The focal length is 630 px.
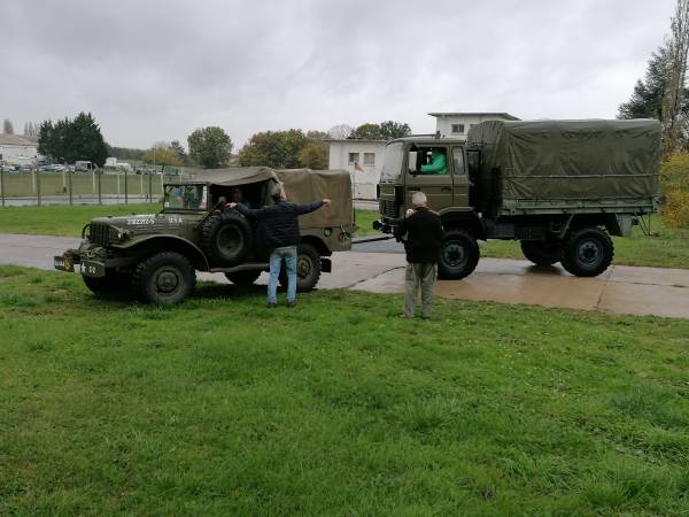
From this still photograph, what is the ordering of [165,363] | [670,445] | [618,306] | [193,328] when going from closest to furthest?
[670,445], [165,363], [193,328], [618,306]

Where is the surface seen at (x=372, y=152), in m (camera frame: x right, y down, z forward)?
(2.01, -7.59, 45.00)

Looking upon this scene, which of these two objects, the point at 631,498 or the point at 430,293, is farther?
the point at 430,293

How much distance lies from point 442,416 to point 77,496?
2.41 meters

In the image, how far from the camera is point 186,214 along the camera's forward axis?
9.09 metres

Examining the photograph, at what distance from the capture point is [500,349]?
6.41 metres

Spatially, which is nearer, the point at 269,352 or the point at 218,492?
the point at 218,492

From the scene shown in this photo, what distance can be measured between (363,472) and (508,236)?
8792 millimetres

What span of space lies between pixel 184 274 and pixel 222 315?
3.44 ft

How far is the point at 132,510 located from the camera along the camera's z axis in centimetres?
327

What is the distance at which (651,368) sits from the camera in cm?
591

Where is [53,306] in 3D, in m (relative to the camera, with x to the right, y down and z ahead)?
(-3.91, 0.64, 8.46)

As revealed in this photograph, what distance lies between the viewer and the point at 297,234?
344 inches

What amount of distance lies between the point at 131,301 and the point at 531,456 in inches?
251

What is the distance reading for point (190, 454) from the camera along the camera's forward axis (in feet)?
12.7

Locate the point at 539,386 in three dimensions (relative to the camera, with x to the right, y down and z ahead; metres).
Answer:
(1.64, 1.08, 5.30)

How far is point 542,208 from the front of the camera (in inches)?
457

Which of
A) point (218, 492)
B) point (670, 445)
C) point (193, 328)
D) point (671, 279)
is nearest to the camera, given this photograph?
point (218, 492)

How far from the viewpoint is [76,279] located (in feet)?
34.6

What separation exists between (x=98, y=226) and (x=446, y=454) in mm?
6221

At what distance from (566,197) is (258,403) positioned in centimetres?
871

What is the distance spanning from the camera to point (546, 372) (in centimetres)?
567

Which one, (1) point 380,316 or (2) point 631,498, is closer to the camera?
(2) point 631,498
